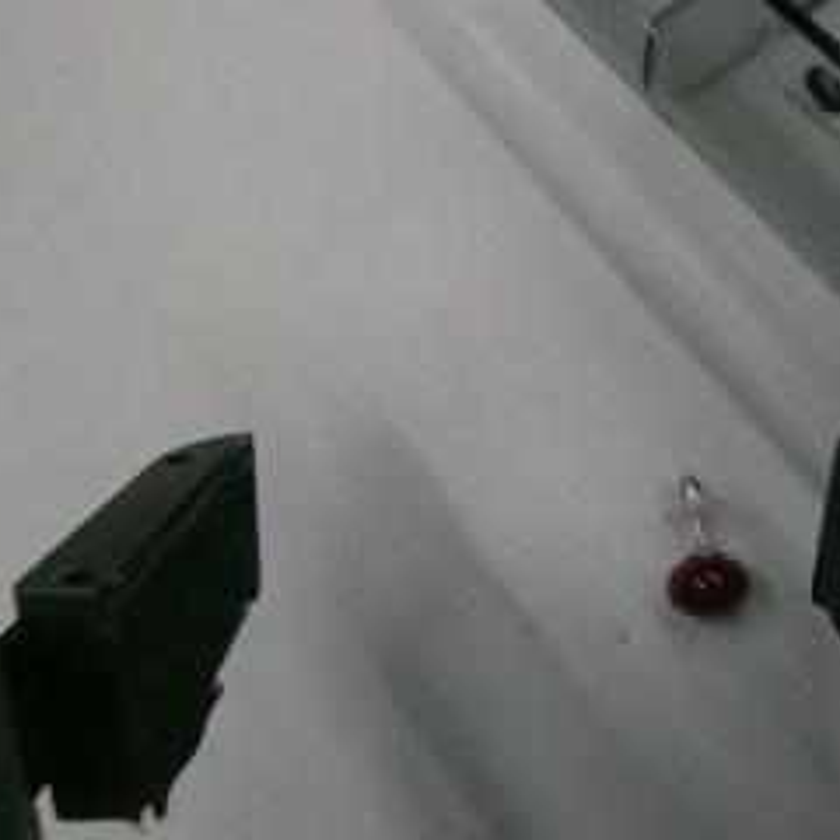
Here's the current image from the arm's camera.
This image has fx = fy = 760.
What's the actual width across the small dark red bead? roughly 1.1 cm
In this picture, how far from the camera is the small dark red bead? roughly 10.7 cm
